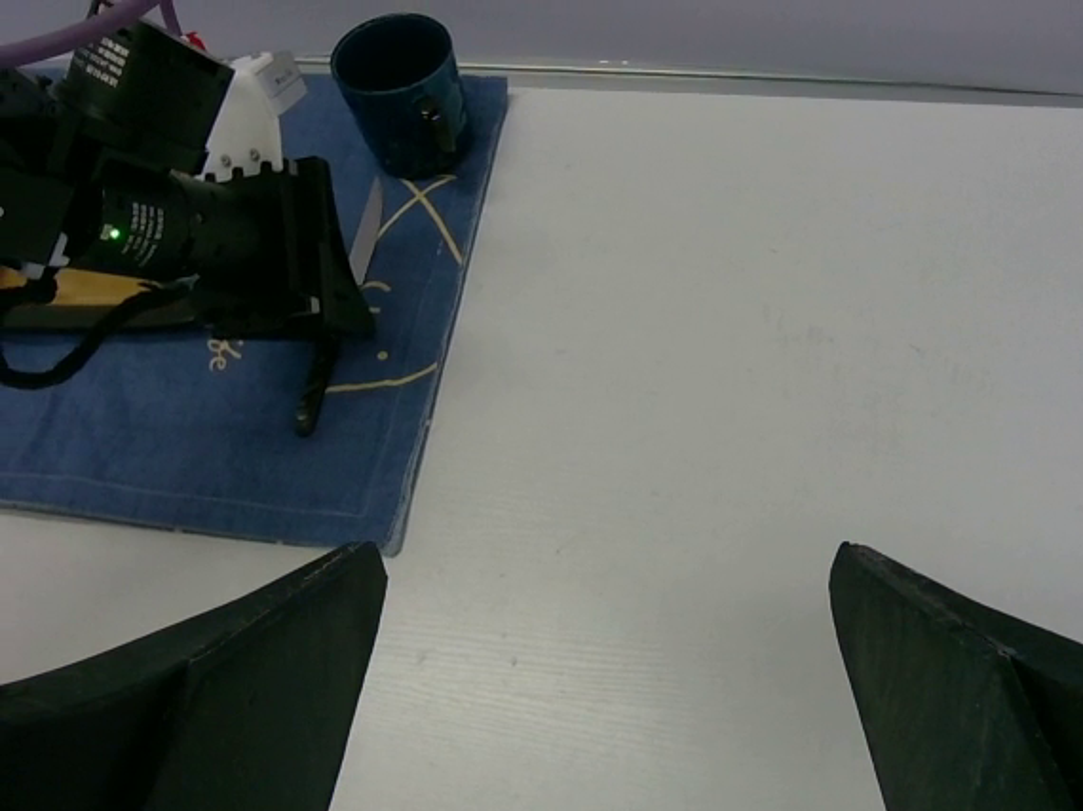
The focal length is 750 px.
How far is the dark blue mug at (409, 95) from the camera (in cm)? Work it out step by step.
Actual size ≈ 8.0 cm
Opposite edges: (352, 109), (461, 83)
Size in pixels = √((461 - 352)² + (109 - 83)²) = 112 px
Depth = focal length · actual size / size in pixels = 750 · 8.0 / 112 = 53.6 cm
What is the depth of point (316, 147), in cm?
60.8
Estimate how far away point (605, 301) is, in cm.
52.0
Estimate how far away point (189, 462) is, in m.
0.48
